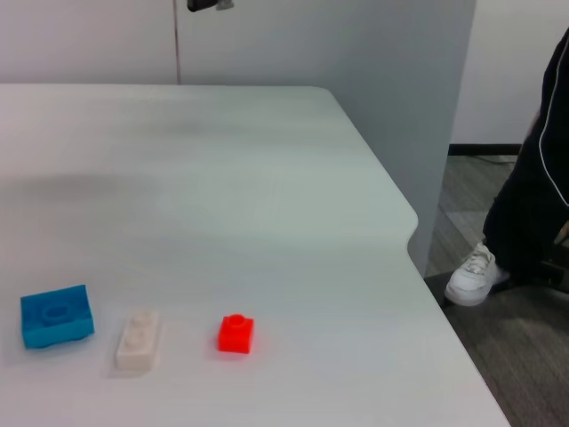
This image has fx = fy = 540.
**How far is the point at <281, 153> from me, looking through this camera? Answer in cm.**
Roughly 50.9 centimeters from the viewpoint.

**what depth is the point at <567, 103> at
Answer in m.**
It's 1.183 meters away.

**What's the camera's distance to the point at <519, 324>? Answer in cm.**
136.0 centimeters or so.

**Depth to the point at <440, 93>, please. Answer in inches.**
Roughly 30.5 inches from the viewpoint.

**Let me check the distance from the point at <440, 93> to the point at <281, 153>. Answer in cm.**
I'd say 36.8 centimeters.

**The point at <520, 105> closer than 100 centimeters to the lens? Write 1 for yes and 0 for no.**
0

